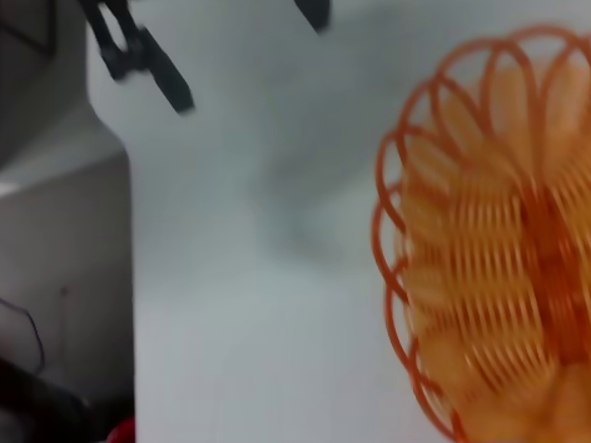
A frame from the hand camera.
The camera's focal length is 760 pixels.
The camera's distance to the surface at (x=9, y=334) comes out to 34.4 in.
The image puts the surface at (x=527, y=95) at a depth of 12.0 in.
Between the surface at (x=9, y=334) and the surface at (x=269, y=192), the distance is 24.2 in.
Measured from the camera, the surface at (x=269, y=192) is 14.1 in away.
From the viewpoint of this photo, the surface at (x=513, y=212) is 11.9 in away.
